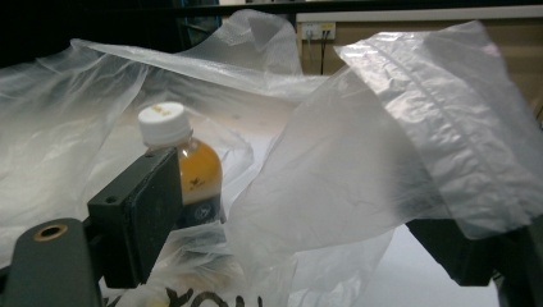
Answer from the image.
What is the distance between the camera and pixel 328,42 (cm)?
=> 141 cm
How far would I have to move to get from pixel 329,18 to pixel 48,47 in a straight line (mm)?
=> 1277 mm
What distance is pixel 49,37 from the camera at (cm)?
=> 119 cm
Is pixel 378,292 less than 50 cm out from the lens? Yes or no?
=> yes
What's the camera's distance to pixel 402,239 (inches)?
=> 11 in
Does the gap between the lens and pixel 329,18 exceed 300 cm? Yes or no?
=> no
